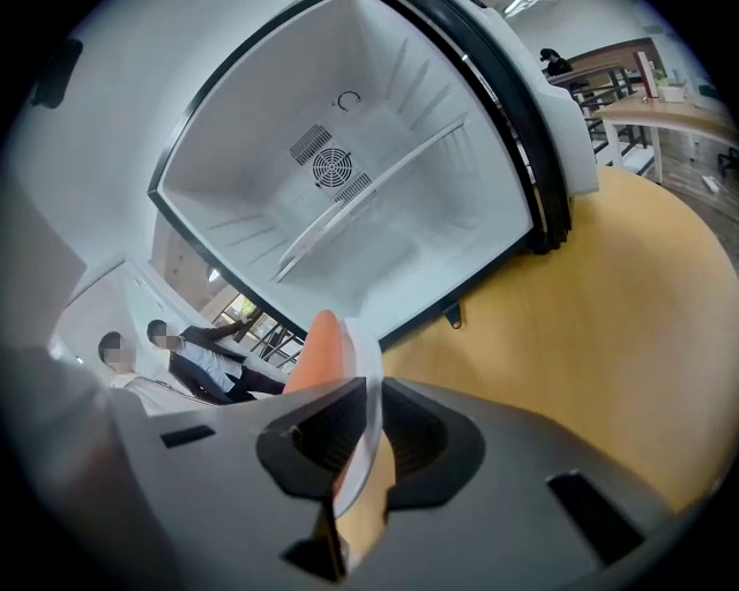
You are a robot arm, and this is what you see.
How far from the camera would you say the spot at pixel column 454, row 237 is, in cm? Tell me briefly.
Its depth is about 30.6 cm.

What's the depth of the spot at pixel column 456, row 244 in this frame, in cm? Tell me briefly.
Estimated at 28.9 cm.

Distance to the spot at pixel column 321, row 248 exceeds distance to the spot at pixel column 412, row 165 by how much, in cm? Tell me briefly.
Approximately 7.8 cm.

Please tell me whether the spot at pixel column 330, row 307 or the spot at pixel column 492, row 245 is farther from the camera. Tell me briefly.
The spot at pixel column 330, row 307, by depth.

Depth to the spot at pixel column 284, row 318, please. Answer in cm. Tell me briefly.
24.4 cm from the camera.

